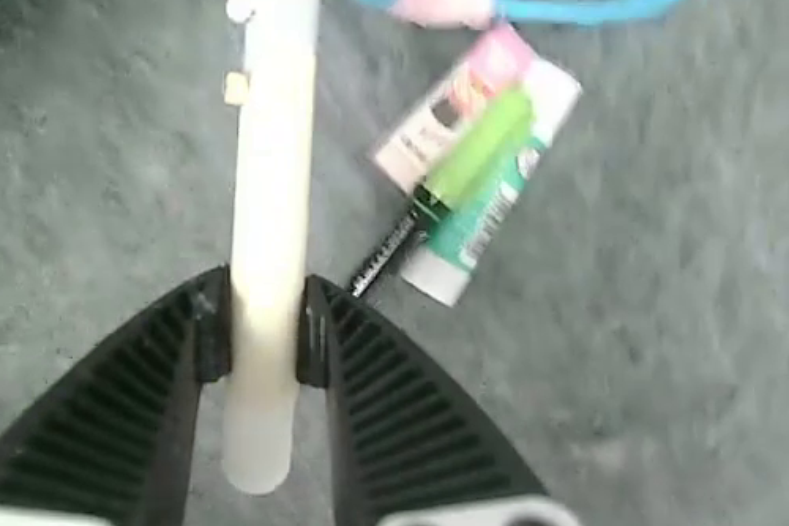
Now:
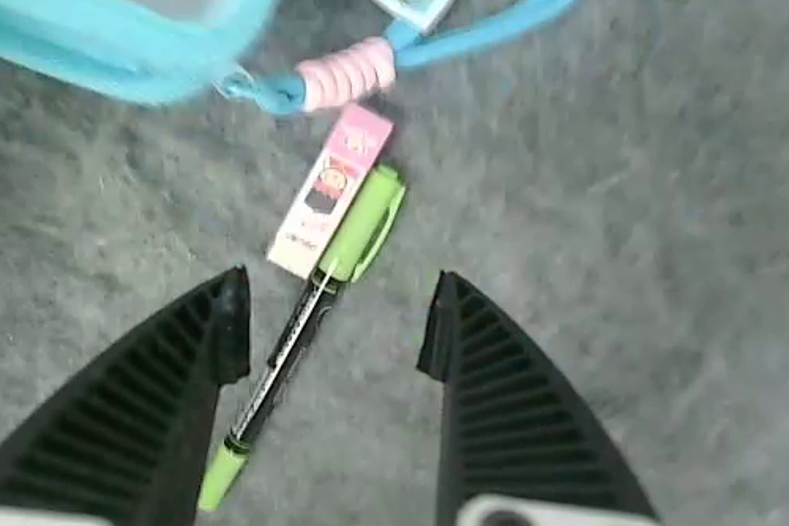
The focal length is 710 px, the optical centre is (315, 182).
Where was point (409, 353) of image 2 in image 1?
[468, 310]
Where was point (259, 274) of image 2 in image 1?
[345, 182]
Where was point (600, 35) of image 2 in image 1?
[725, 43]
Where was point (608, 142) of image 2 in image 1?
[707, 149]
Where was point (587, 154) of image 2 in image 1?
[687, 154]
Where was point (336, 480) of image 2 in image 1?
hidden
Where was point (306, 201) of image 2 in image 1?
[433, 109]
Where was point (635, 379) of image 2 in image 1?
[673, 398]
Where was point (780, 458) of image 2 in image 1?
[781, 517]
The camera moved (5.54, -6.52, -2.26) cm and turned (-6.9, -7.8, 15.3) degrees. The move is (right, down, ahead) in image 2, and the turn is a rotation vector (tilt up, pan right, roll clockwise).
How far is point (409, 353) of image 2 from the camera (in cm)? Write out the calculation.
Match in image 1: (468, 310)
Lens distortion: small
Corrected for the turn = (468, 310) rotated by (6.9, 7.8, -15.3) degrees = (588, 168)
Parallax in y = 168 - 353 = -185 px
Pixels from centre = 168 - 182 = -14 px
Depth = (focal length × move down - pixels from centre × move ahead) / parallax = (710 × (-6.52) - (-14) × (-2.26)) / (-185) = (-4629.2 - 31.64) / (-185) = -4660.84 / (-185) = 25.2 cm
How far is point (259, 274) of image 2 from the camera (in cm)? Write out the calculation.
Match in image 1: (345, 182)
Lens distortion: small
Corrected for the turn = (345, 182) rotated by (6.9, 7.8, -15.3) degrees = (430, 75)
Parallax in y = 75 - 274 = -199 px
Pixels from centre = 75 - 182 = -107 px
Depth = (focal length × move down - pixels from centre × move ahead) / parallax = (710 × (-6.52) - (-107) × (-2.26)) / (-199) = (-4629.2 - 241.82) / (-199) = -4871.02 / (-199) = 24.5 cm
